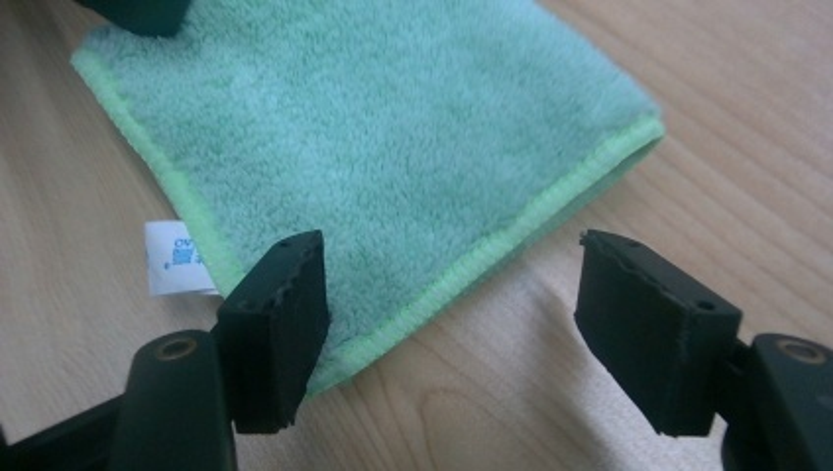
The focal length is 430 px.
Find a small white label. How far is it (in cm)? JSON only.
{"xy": [177, 273], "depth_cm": 9.7}
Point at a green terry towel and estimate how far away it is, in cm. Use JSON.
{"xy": [415, 126], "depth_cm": 11.0}
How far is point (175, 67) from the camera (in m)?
0.135
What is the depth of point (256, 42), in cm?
13.6
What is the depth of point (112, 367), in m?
0.122
